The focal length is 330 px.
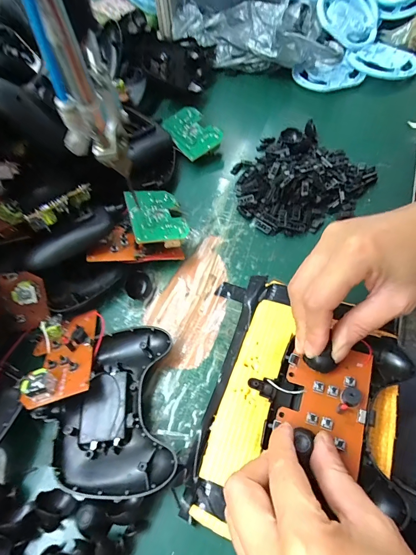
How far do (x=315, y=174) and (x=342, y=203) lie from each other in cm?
4.3

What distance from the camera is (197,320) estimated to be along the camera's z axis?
1.025 ft

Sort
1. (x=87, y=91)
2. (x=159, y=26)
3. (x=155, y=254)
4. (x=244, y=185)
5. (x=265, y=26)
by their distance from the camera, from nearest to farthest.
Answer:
(x=87, y=91), (x=155, y=254), (x=244, y=185), (x=265, y=26), (x=159, y=26)

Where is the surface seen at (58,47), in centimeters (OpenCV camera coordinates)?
(-6.7, -10.3, 14.9)

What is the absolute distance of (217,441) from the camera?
0.243m

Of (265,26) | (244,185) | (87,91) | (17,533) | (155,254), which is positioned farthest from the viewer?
(265,26)

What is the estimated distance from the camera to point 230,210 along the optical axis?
0.377m

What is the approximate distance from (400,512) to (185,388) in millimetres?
162

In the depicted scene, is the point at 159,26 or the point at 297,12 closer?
the point at 297,12

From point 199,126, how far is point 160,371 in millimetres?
314

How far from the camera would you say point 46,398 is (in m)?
0.249

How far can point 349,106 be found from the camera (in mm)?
466

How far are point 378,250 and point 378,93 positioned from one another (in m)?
0.411

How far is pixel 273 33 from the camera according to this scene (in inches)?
17.81

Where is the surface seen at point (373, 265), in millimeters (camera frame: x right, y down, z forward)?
(97, -7, 195)

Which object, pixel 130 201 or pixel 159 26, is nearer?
pixel 130 201

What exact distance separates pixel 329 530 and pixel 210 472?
106 mm

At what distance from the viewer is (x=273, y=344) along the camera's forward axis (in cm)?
27.7

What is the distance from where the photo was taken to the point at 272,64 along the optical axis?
0.502 m

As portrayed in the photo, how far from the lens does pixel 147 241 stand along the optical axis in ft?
1.038

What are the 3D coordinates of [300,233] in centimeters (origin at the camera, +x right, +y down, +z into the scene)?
(9.7, -4.6, 35.0)

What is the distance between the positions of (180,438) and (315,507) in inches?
5.11
